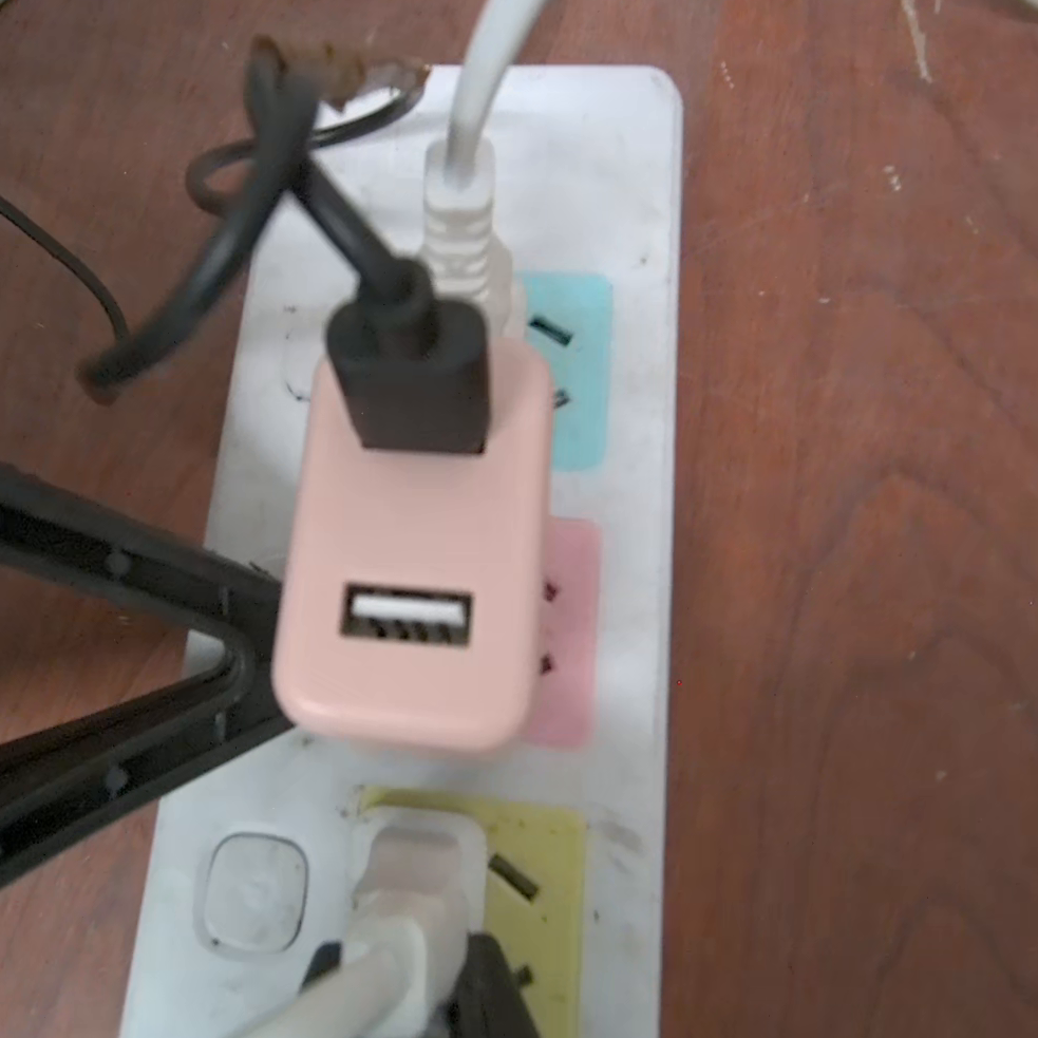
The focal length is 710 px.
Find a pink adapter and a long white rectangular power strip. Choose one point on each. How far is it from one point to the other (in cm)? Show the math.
Pink adapter: at (414, 574), depth ≈ 7.3 cm
Long white rectangular power strip: at (251, 856), depth ≈ 13.0 cm
Gap across the image ≈ 5.6 cm
Depth gap = 13.0 - 7.3 = 5.7 cm
Distance = √(gap across the image² + depth gap²) = √(5.6² + 5.7²) = 8.0 cm
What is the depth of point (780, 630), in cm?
13.4
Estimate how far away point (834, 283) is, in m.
0.148
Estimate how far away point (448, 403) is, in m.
0.068
